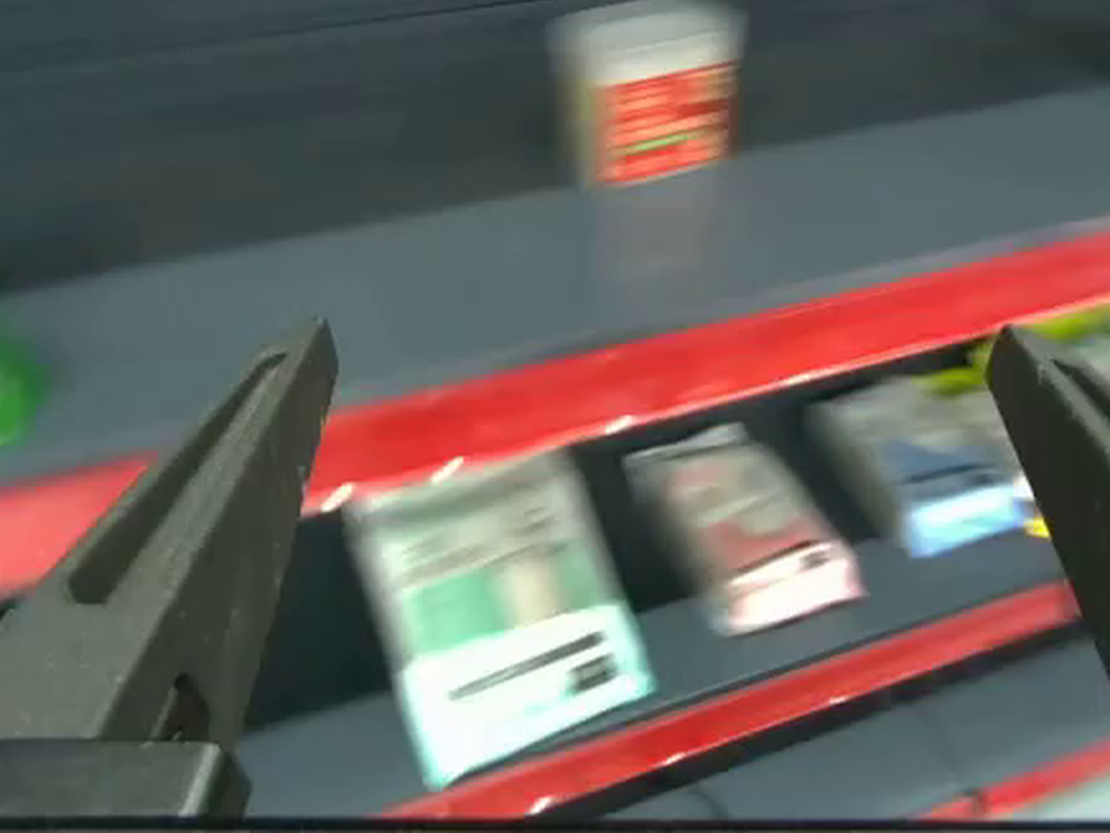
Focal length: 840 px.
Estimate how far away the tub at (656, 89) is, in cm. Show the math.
True span: about 10.1 cm
Endpoints: (641, 1), (671, 175)
Span in the image = sqrt((671 - 641)^2 + (175 - 1)^2) = 177 px
Distance from the camera = focal length * true span / span in the image = 840 * 10.1 / 177 = 47.9 cm
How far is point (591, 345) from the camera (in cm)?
38.5
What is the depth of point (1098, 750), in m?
1.047
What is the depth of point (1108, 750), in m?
1.048
